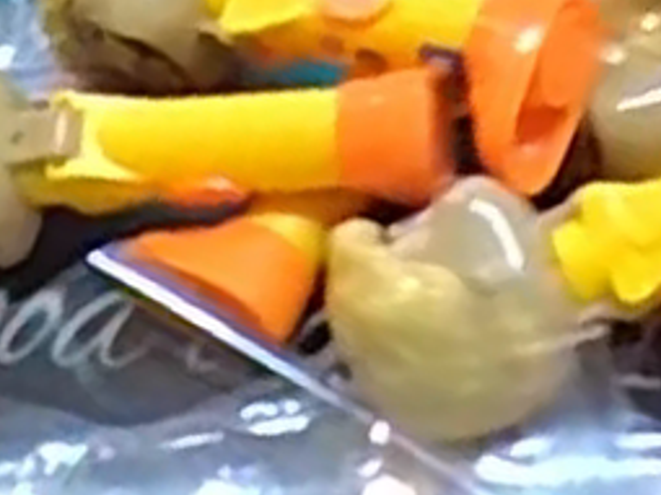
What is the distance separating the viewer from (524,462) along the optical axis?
0.344 m

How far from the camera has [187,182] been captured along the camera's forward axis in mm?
352

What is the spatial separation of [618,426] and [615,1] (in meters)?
0.084

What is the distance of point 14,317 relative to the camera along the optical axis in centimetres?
37.2

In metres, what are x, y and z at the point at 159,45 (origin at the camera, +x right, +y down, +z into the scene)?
(-0.035, -0.042, 0.381)

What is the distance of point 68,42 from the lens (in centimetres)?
39.1

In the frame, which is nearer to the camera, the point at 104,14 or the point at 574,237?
the point at 574,237

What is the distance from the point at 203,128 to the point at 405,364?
0.200ft

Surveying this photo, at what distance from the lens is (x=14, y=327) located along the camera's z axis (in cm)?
37.1

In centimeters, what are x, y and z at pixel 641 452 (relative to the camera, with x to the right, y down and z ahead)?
(5.9, 3.9, 34.8)

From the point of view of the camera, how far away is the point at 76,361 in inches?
14.34

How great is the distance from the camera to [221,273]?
0.351 m

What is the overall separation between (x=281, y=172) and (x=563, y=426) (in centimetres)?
7.2

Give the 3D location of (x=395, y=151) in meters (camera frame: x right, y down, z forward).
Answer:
(0.012, -0.018, 0.342)

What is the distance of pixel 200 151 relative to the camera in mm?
349

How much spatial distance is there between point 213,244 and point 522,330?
6.7 centimetres

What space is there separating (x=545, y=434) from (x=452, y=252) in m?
0.044

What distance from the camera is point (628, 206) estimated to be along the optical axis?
0.331 m

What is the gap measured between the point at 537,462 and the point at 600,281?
0.038m
